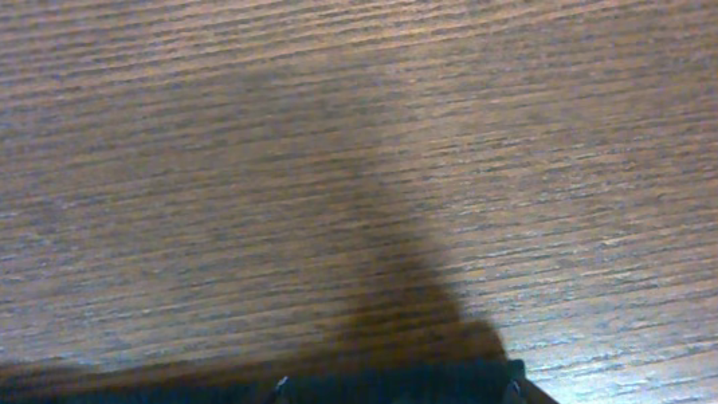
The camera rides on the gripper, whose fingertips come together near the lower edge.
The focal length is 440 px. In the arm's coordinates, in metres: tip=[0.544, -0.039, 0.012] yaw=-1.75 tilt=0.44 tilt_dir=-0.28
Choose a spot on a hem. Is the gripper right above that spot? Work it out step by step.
Hem: pixel (403, 396)
Where the gripper would land: (392, 378)
Offset right in the image ≈ 0.003 m
Offset up in the image ≈ -0.005 m
Image right, in the arm's axes = (cos(yaw), sin(yaw)) = (cos(-1.75), sin(-1.75)) = (-0.178, -0.984)
Image up, in the arm's axes = (-sin(yaw), cos(yaw)) = (0.984, -0.178)
Move = offset right × image right + offset up × image up = 0.003 × (-0.178, -0.984) + (-0.005) × (0.984, -0.178) = (-0.005, -0.002) m
Target = tip + move = (0.544, -0.039) + (-0.005, -0.002) = (0.539, -0.041) m
Length of the move = √((-0.005)² + (-0.002)²) = 0.005 m
Lined up (within 0.02 m)? 0.005 < 0.02, so yes
